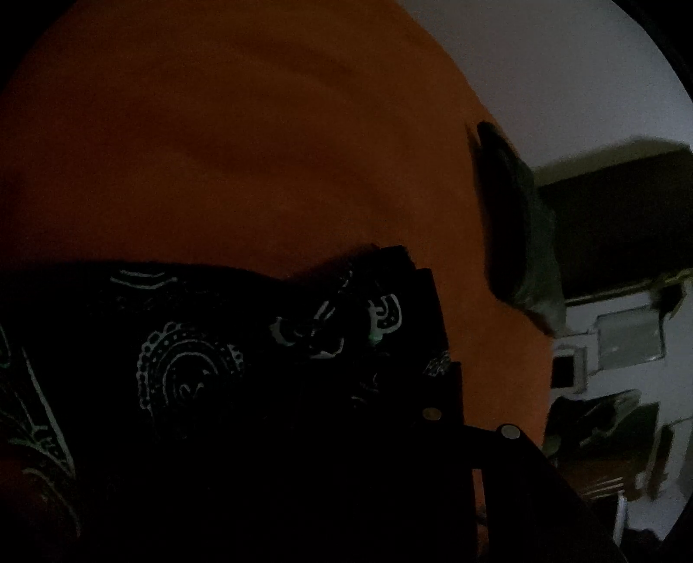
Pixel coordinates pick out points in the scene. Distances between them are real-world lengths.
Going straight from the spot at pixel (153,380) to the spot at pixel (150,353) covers 1.0 centimeters.
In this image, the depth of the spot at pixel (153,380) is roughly 7.8 centimeters.
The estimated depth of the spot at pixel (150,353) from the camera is 8.0 centimeters.
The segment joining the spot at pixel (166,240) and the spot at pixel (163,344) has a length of 4.5 centimeters.
